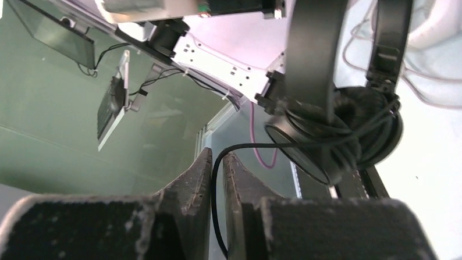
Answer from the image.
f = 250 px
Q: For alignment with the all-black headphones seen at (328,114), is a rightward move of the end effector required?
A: Yes.
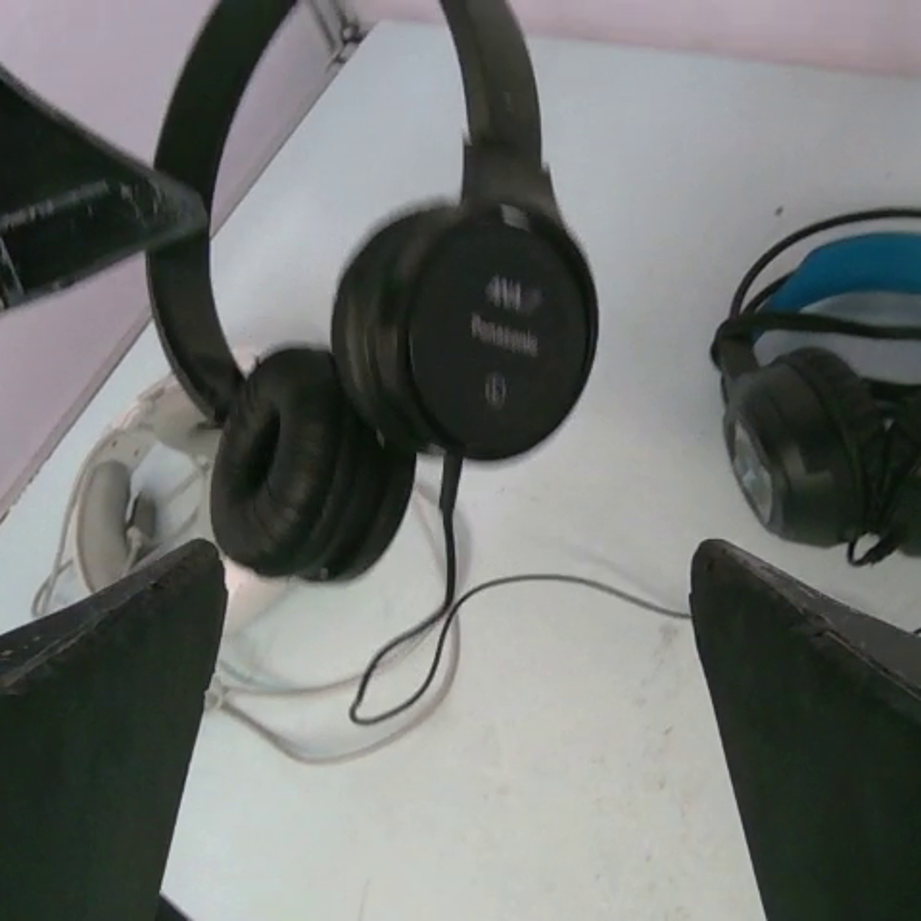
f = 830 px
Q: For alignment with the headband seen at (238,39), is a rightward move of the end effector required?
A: No.
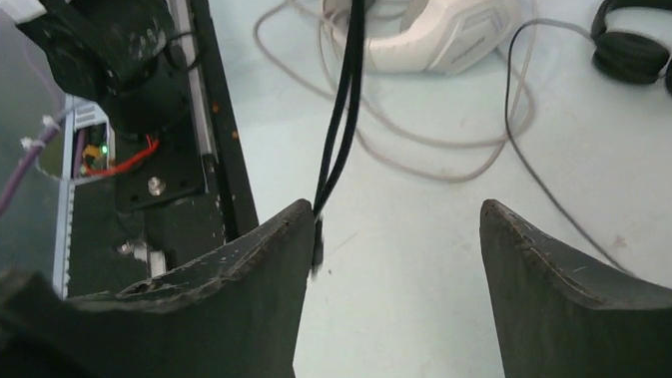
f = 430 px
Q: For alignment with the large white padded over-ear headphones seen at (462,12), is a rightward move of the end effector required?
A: Yes.
